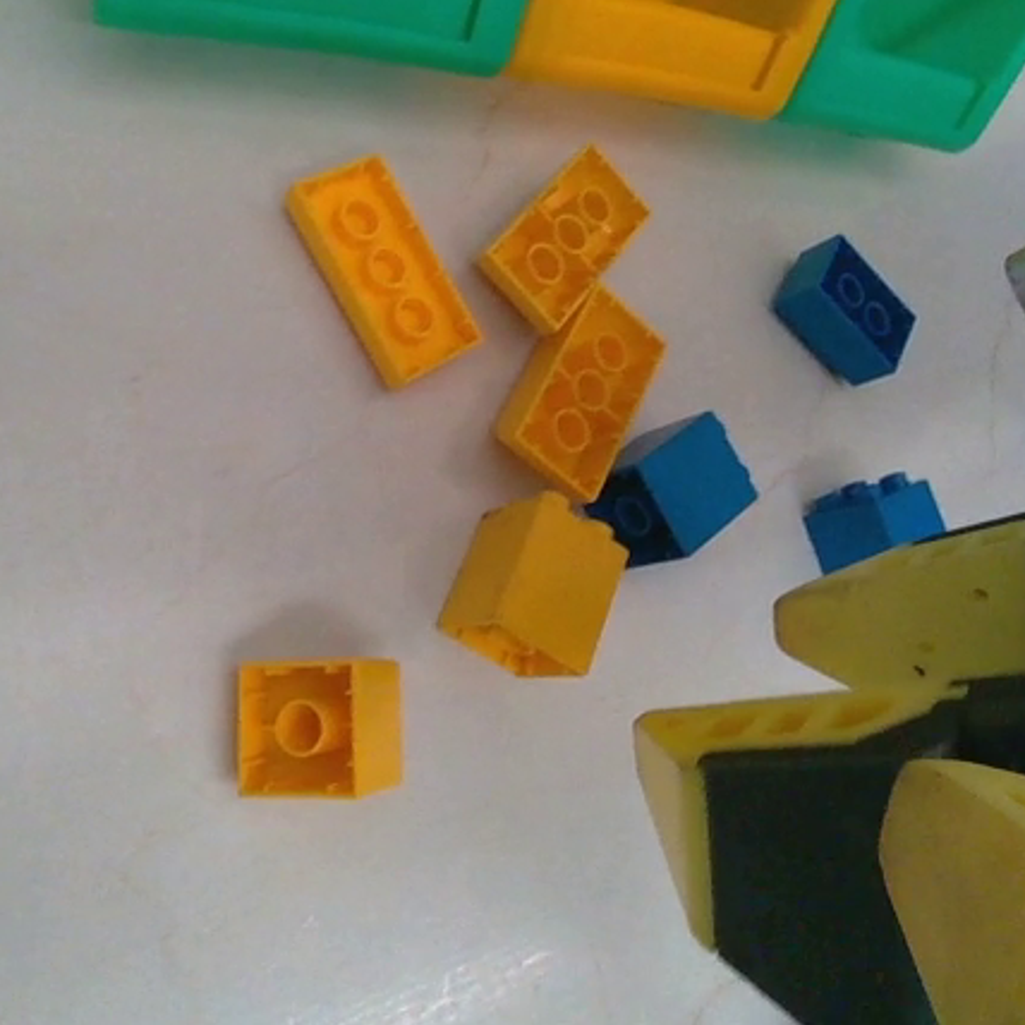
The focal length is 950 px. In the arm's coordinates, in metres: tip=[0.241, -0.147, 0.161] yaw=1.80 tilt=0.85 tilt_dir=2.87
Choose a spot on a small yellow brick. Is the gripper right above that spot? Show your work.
Small yellow brick: at (317, 726)
Spot straight below the gripper: (113, 769)
Gap right in the image ≈ 0.043 m
Gap up in the image ≈ 0.009 m
Image right, in the arm's axes = (cos(yaw), sin(yaw)) = (cos(1.80), sin(1.80)) = (-0.227, 0.974)
Image up, in the arm's axes = (-sin(yaw), cos(yaw)) = (-0.974, -0.227)
Move = gap right · image right + gap up · image up = 0.043 · (-0.227, 0.974) + 0.009 · (-0.974, -0.227) = (-0.019, 0.040) m
Goal = tip + move = (0.241, -0.147) + (-0.019, 0.040) = (0.222, -0.107) m
Length of the move = √((-0.019)² + 0.040²) = 0.044 m
Lined up (within 0.02 m)? 0.044 ≥ 0.02, so no
